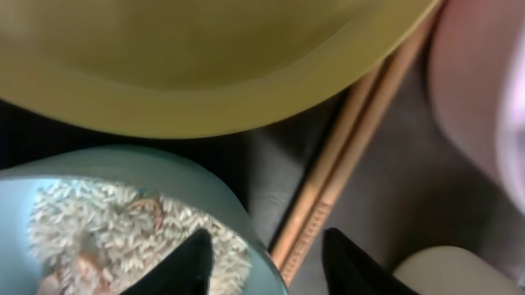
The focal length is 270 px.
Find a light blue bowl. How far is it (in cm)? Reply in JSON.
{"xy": [164, 164], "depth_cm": 9.1}
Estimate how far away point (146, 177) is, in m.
0.077
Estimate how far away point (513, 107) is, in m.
0.064
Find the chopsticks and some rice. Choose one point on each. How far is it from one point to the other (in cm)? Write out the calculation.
Chopsticks: at (344, 156), depth ≈ 11.3 cm
Rice: at (98, 221), depth ≈ 10.7 cm
Offset in the image plane ≈ 10.5 cm
Depth offset = 11.3 - 10.7 = 0.6 cm
Distance = √(offset in the image plane² + depth offset²) = √(10.5² + 0.6²) = 10.5 cm
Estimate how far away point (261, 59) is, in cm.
9.4
